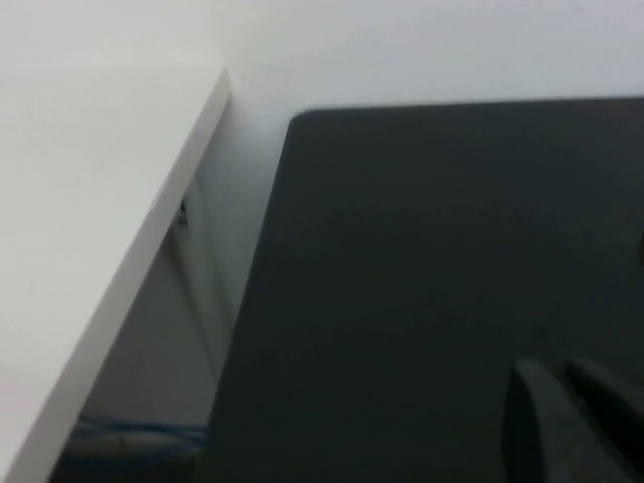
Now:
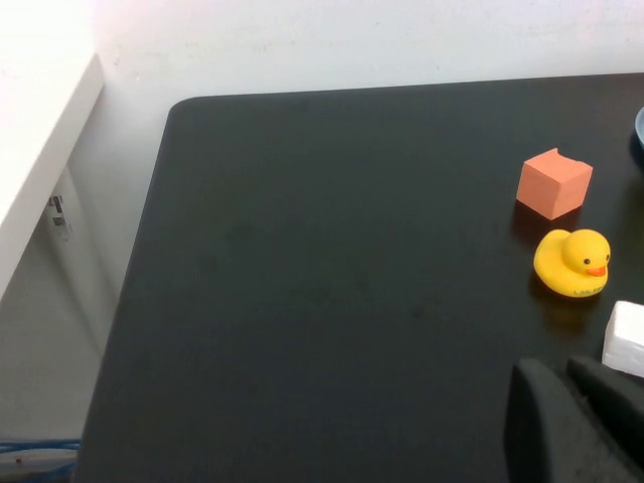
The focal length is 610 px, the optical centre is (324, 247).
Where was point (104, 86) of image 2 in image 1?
[230, 97]
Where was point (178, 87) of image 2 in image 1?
[299, 98]
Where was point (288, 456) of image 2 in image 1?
[407, 459]
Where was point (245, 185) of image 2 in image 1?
[362, 193]
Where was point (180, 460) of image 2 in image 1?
[301, 452]
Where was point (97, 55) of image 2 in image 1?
[226, 68]
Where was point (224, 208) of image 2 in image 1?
[343, 214]
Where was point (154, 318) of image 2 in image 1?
[276, 315]
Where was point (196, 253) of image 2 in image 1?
[316, 255]
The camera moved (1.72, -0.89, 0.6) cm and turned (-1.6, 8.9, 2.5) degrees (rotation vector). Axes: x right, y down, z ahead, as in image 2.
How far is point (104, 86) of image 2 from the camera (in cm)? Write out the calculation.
Match in image 1: (230, 97)
Lens distortion: small
Without the rotation = (230, 97) rotated by (1.6, -8.9, -2.5) degrees = (121, 79)
Disparity in x = 121 - 104 = 17 px
Pixels from centre = 121 - 324 = -203 px
Depth = (focal length * move right - pixels from centre * move ahead) / disparity = (610 * 1.72 - (-203) * 0.6) / 17 = (1049.2 - (-121.8)) / 17 = 1171 / 17 = 68.9 cm
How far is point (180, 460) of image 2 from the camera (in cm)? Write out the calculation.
Match in image 1: (301, 452)
Lens distortion: small
Without the rotation = (301, 452) rotated by (1.6, -8.9, -2.5) degrees = (214, 439)
Disparity in x = 214 - 180 = 34 px
Pixels from centre = 214 - 324 = -110 px
Depth = (focal length * move right - pixels from centre * move ahead) / disparity = (610 * 1.72 - (-110) * 0.6) / 34 = (1049.2 - (-66)) / 34 = 1115.2 / 34 = 32.8 cm
